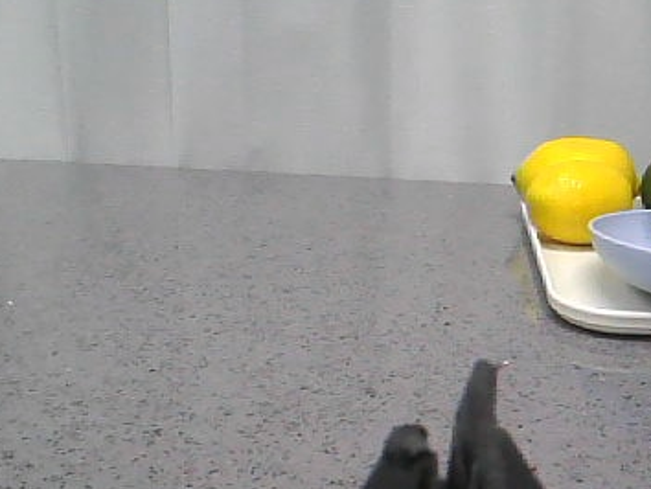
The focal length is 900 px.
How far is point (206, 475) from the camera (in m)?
0.316
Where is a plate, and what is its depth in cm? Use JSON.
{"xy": [624, 245], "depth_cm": 44.9}
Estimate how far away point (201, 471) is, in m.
0.318
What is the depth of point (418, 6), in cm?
73.9
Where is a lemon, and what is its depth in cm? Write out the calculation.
Location: (571, 193)
Edge pixels: (526, 202), (631, 202)
Size in pixels = 631 − 526 = 105 px
Physical size ≈ 6.9 cm
Depth = focal length × physical size ÷ size in pixels = 900 × 6.9 ÷ 105 = 59.1 cm
